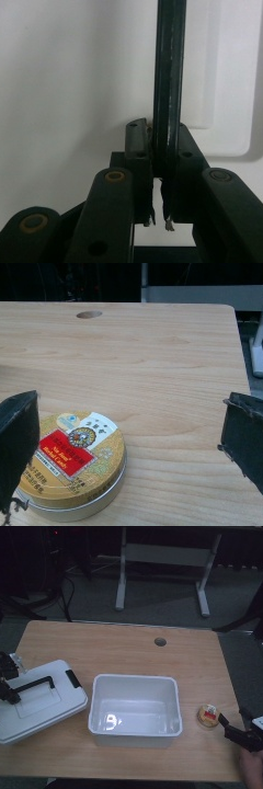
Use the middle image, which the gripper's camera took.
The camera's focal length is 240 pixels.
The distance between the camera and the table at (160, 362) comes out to 28.0 cm.
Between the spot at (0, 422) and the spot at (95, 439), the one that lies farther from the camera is the spot at (95, 439).
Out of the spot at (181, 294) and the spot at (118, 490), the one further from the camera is the spot at (181, 294).
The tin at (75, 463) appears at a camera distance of 13.3 cm.
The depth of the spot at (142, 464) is 16.1 cm.
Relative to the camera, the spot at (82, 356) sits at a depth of 29.6 cm.
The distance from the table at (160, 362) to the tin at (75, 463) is 17.8 cm.
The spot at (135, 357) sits 29.0 cm from the camera.
